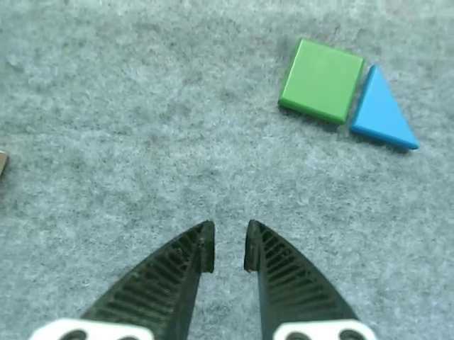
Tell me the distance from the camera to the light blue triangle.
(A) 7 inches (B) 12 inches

A

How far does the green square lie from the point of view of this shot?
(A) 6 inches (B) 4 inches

A

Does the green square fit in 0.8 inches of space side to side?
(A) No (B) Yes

A

